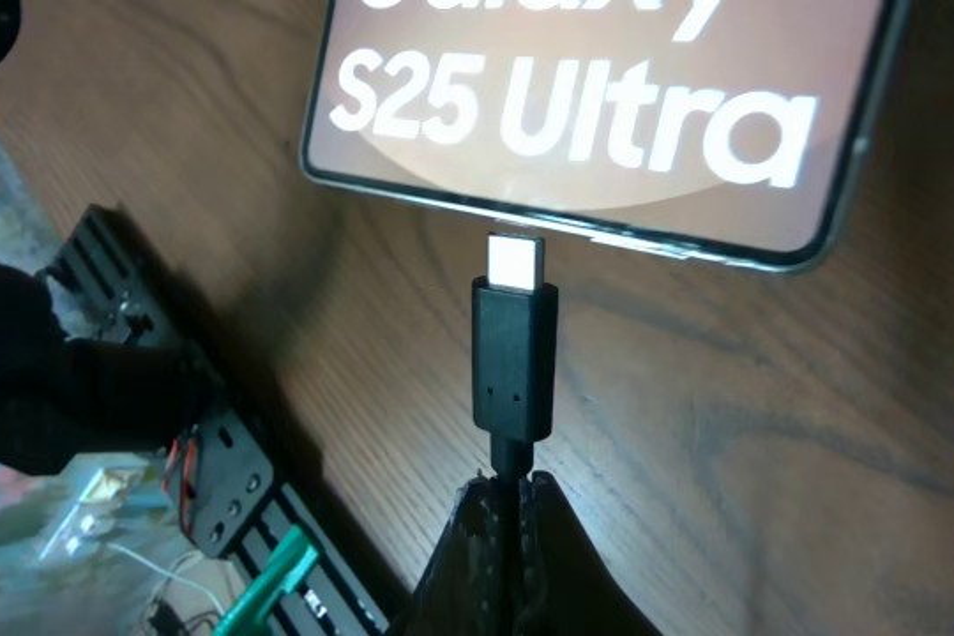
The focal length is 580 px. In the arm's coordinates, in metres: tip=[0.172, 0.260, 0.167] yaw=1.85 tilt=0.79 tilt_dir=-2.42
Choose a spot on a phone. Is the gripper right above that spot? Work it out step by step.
Phone: at (647, 124)
Where the gripper would land: (655, 495)
Gap right in the picture ≈ 0.032 m
Gap up in the picture ≈ 0.050 m
Picture right, in the arm's axes = (cos(yaw), sin(yaw)) = (cos(1.85), sin(1.85)) = (-0.276, 0.961)
Picture up, in the arm's axes = (-sin(yaw), cos(yaw)) = (-0.961, -0.276)
Move = gap right · picture right + gap up · picture up = 0.032 · (-0.276, 0.961) + 0.050 · (-0.961, -0.276) = (-0.057, 0.017) m
Goal = tip + move = (0.172, 0.260) + (-0.057, 0.017) = (0.115, 0.277) m
Distance to move = √((-0.057)² + 0.017²) = 0.059 m
Lined up (within 0.02 m)? 0.059 ≥ 0.02, so no
